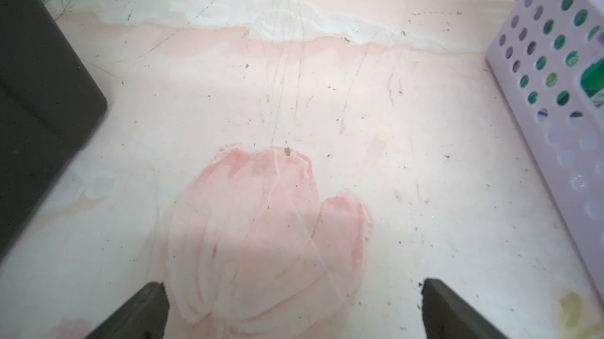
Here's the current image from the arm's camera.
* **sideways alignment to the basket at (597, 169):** 15.6 cm to the right
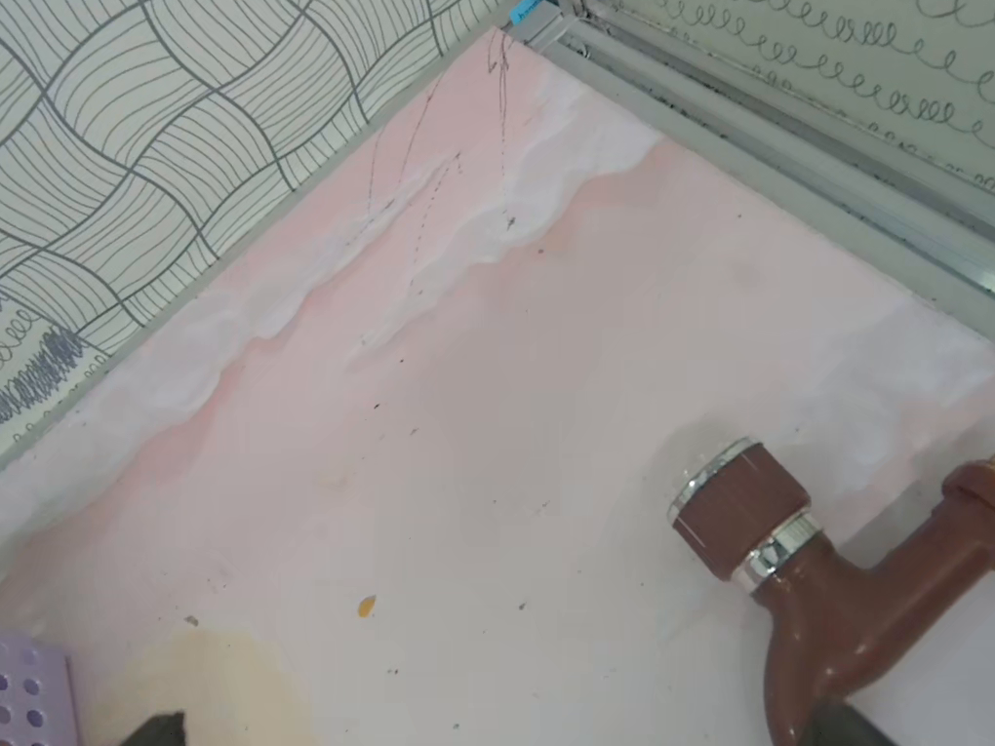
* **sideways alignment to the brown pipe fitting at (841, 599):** 9.6 cm to the right
